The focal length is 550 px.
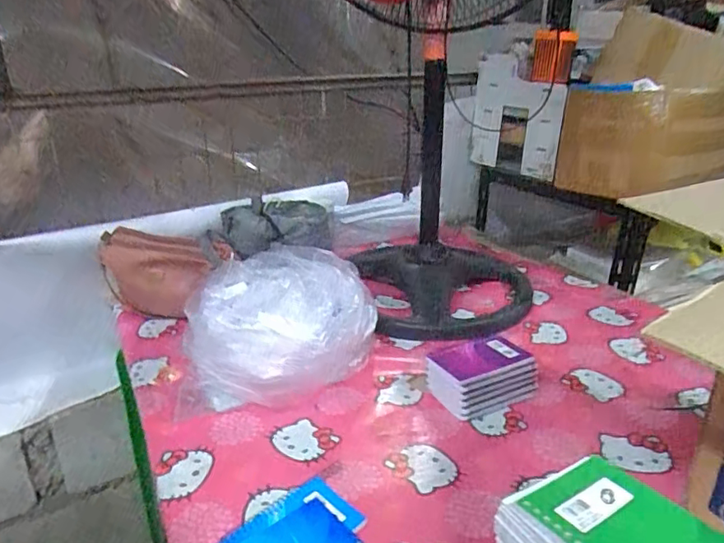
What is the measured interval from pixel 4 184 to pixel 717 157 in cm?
142.2

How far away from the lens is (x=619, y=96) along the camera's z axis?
1.030 m

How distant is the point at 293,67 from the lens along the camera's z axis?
1753mm

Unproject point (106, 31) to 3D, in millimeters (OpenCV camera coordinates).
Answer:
(-633, -594, 1360)

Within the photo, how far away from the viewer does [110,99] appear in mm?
1019

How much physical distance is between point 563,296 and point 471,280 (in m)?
0.182

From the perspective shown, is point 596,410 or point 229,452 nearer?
point 229,452

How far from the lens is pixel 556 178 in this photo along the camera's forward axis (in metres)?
1.261

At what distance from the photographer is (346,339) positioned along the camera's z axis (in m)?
0.751

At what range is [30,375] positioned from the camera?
1.027 m

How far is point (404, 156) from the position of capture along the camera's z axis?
1323mm

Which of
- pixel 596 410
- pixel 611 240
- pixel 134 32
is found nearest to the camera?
pixel 596 410

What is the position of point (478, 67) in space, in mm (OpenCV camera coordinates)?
(292, -511, 1377)

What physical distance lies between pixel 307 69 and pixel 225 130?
510mm

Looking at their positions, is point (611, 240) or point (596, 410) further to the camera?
point (611, 240)

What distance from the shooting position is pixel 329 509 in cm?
58.5

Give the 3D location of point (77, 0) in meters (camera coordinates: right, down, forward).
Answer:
(-0.697, -0.665, 1.345)

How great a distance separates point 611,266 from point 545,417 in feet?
1.941

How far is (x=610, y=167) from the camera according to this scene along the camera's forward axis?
3.964ft

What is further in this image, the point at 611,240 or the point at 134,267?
the point at 611,240

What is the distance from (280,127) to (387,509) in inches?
40.80

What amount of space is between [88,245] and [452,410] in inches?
26.83

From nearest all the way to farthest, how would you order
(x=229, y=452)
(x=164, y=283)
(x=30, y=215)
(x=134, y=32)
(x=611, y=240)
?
(x=229, y=452) < (x=164, y=283) < (x=30, y=215) < (x=611, y=240) < (x=134, y=32)
